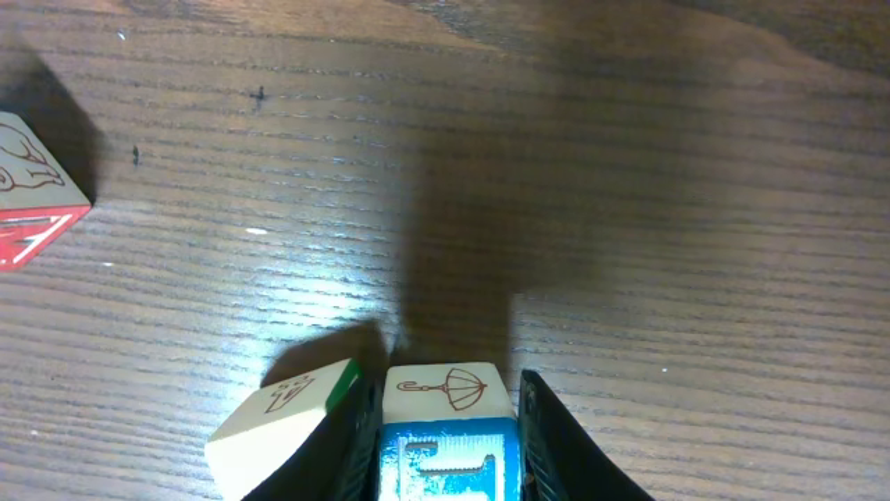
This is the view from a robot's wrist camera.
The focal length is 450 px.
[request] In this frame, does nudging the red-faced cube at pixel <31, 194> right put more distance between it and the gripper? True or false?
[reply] False
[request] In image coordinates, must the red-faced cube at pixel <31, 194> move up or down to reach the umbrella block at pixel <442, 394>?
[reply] Down
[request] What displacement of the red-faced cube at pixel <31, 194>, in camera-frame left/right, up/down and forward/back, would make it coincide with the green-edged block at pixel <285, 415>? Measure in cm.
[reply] 6.1 cm right, 5.2 cm down and 0.1 cm back
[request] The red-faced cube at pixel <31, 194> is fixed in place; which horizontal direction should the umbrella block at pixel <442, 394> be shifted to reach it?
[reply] Left
